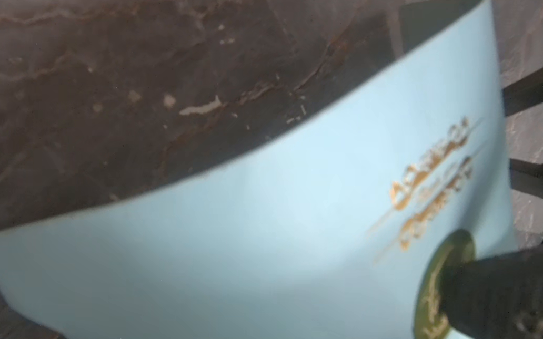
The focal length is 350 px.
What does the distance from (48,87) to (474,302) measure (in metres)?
0.115

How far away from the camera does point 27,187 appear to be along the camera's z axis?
0.271 ft

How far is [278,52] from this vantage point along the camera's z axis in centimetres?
12.1

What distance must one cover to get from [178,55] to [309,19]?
5.1 cm

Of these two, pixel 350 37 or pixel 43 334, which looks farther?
pixel 350 37

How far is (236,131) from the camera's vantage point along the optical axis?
0.114m

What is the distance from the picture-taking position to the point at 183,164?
10.4cm

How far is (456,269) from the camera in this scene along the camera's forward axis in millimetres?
92

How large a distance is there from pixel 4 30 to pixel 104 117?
0.026 meters

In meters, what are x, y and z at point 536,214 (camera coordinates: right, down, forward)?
(0.197, 0.032, 0.260)

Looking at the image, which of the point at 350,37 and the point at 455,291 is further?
the point at 350,37

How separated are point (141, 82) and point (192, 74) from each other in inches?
0.59

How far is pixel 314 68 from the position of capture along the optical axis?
13.0cm

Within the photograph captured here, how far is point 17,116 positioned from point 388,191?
0.274ft

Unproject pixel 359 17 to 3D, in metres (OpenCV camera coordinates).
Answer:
(0.034, -0.056, 0.141)

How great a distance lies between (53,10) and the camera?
8.4 centimetres

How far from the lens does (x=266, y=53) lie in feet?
0.387

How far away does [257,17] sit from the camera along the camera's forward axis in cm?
11.5

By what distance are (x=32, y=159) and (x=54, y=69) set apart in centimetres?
2.0

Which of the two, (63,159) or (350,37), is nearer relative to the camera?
(63,159)

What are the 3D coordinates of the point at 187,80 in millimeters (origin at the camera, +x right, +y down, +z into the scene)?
(-24, -24, 103)
